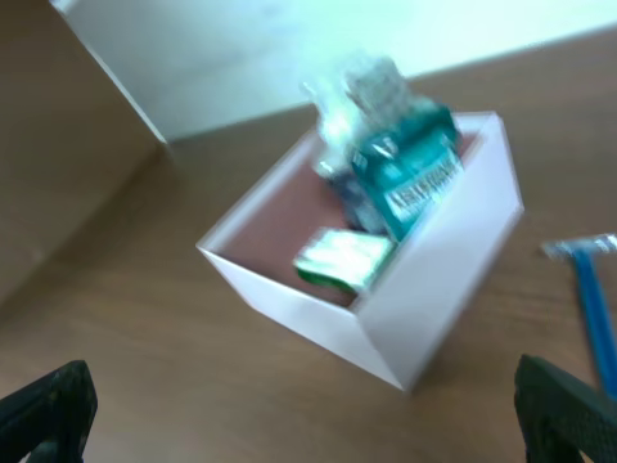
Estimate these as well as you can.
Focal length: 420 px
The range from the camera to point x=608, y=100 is 40 centimeters.
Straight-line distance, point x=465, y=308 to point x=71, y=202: 91 centimeters.
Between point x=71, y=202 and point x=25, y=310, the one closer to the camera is point x=25, y=310.
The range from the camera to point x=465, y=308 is 31 centimeters.
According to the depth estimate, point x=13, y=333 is 66 centimeters from the camera.
